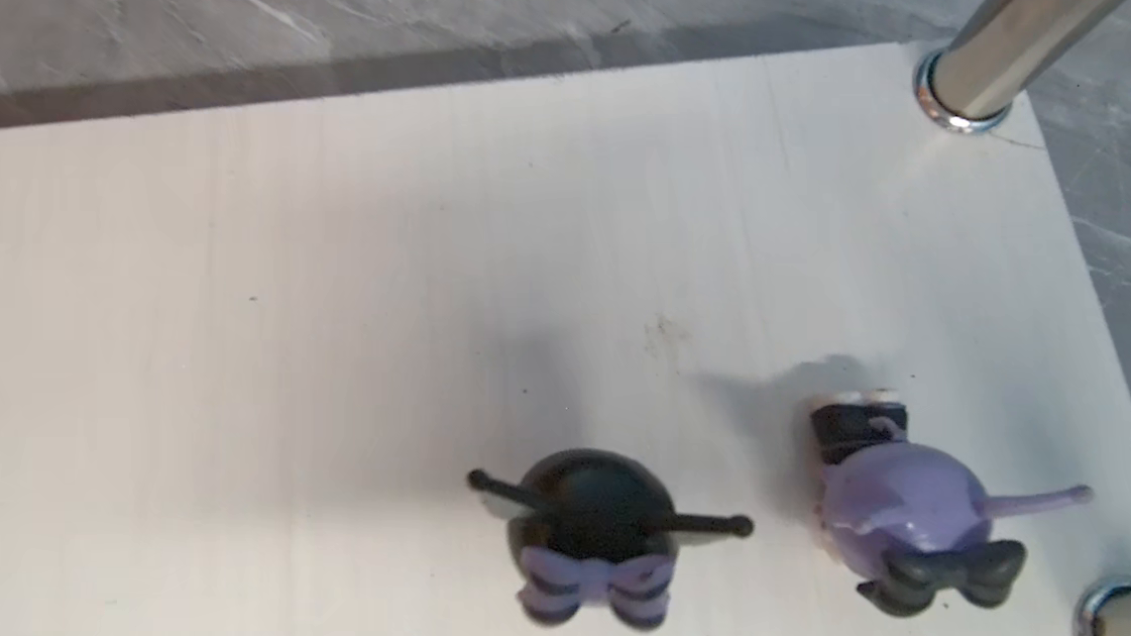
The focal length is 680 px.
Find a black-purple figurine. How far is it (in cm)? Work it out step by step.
Location: (910, 513)
Edge pixels: (878, 606), (951, 456)
Apparent size = √((951 - 878)² + (606 - 456)²) = 167 px
True size ≈ 3.7 cm
Distance = focal length · true size / apparent size = 680 · 3.7 / 167 = 15.1 cm
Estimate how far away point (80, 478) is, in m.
0.196
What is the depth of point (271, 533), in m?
0.191
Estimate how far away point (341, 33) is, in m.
0.314
